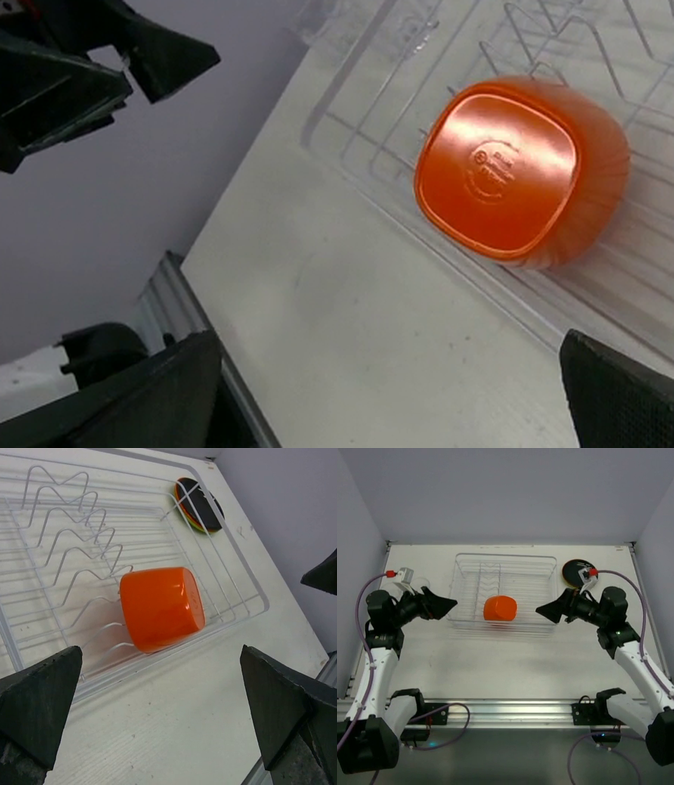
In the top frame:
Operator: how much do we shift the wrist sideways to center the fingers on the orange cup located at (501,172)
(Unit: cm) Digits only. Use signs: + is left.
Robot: -5.7
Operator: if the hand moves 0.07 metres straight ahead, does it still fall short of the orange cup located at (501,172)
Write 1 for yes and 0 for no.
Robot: 1
